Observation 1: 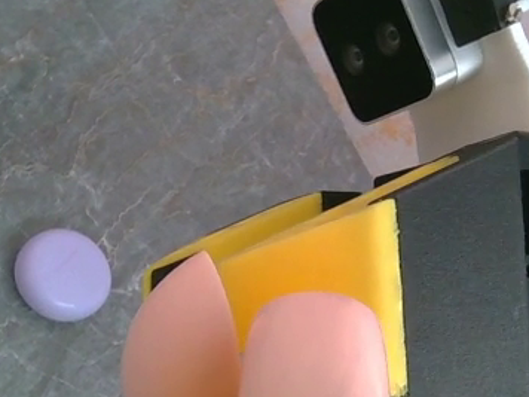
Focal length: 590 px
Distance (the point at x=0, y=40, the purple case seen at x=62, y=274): 16 cm
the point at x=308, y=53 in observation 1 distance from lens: 71 cm
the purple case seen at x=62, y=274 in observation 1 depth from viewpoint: 30 cm
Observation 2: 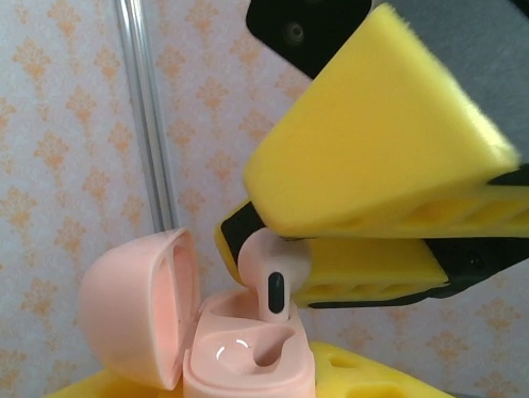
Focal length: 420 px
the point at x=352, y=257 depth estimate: 11 cm
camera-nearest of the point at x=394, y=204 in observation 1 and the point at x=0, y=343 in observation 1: the point at x=394, y=204 in observation 1
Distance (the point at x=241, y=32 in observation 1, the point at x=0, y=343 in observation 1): 38 cm
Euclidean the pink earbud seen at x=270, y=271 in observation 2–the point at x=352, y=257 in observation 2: 3 cm
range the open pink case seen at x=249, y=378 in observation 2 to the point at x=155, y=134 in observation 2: 72 cm
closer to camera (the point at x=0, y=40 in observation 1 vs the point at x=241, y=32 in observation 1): the point at x=0, y=40 in observation 1
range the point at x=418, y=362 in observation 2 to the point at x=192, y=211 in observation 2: 47 cm
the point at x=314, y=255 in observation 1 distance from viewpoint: 10 cm
